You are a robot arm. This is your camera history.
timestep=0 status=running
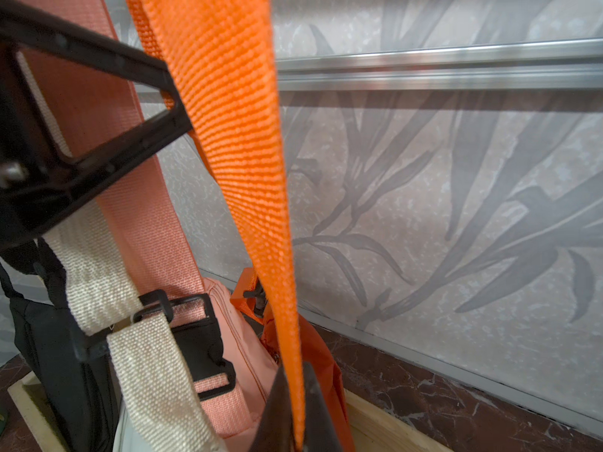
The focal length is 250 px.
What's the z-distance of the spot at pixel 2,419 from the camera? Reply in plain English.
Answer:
Looks like 35.4 cm.
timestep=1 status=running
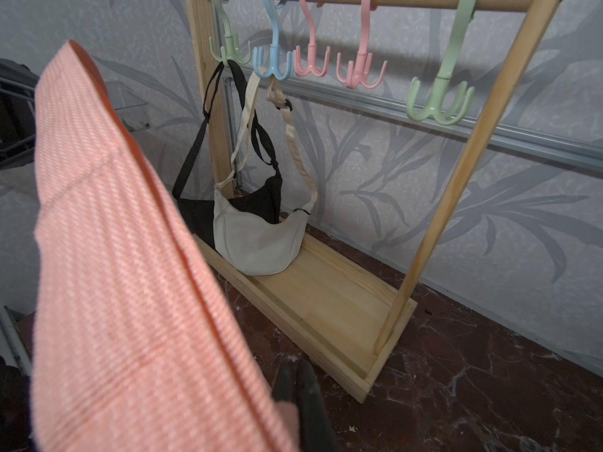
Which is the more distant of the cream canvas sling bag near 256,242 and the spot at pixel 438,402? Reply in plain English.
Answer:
The cream canvas sling bag near 256,242 is further.
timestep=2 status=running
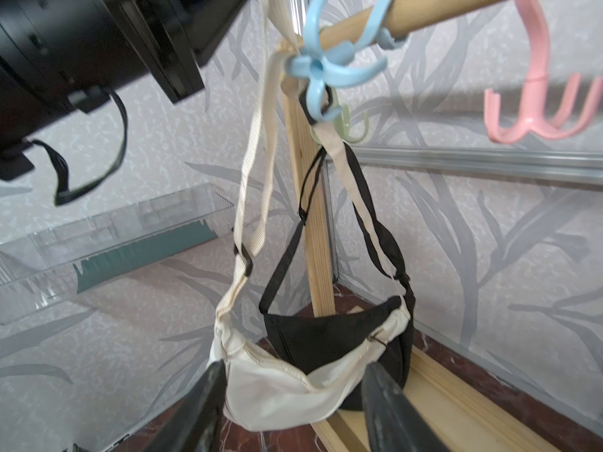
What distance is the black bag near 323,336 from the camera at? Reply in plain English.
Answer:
About 50.1 cm from the camera.
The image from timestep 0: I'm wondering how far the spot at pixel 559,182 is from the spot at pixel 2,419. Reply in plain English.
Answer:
Straight line: 76.4 cm.
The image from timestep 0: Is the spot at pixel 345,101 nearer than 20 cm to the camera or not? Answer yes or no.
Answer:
no
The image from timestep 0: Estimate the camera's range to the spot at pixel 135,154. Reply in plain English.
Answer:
It's 9.5 cm away.
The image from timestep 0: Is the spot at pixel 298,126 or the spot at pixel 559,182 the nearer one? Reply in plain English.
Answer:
That would be the spot at pixel 559,182.
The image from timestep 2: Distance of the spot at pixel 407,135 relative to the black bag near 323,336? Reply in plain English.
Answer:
Straight line: 40.6 cm.
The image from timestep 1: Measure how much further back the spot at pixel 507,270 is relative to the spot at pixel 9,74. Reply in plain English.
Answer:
That's about 44.2 cm.
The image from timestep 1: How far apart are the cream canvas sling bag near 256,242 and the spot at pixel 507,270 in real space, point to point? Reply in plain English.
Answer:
Estimated: 59.5 cm.
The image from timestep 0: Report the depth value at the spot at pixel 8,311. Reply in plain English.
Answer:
The camera is 47.1 cm from the spot at pixel 8,311.
